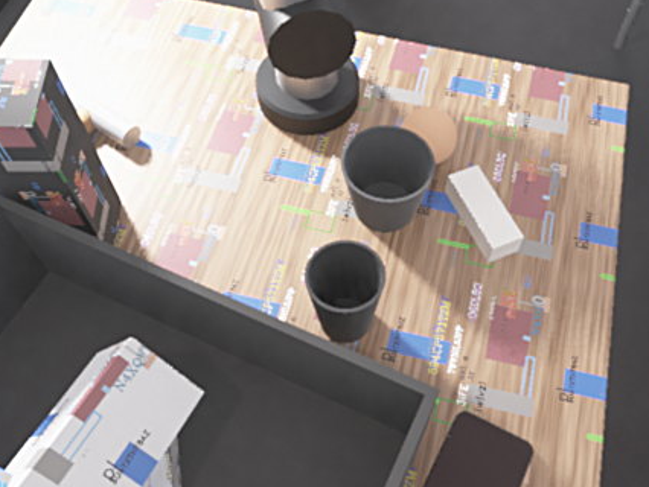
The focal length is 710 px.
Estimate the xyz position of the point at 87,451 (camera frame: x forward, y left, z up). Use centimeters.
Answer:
(48.6, 15.8, -13.9)

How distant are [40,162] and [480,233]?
0.399 meters

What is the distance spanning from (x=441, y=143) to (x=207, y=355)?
311 millimetres

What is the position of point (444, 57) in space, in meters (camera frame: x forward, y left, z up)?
(0.848, -0.144, 0.223)

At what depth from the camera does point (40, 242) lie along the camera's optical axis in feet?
2.114

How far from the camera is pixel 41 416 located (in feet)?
2.094

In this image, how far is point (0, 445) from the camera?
0.627 m

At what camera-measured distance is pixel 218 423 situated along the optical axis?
0.629m

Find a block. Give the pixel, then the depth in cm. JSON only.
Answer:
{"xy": [483, 213], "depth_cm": 70.1}

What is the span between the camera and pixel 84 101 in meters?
0.789

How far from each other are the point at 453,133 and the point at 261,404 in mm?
332

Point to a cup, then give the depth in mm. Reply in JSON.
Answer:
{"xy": [387, 175], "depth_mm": 746}

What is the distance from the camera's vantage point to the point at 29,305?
2.275 ft

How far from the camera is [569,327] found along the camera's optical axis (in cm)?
66.7

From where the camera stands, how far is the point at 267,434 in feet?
2.042

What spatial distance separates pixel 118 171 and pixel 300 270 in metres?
0.230
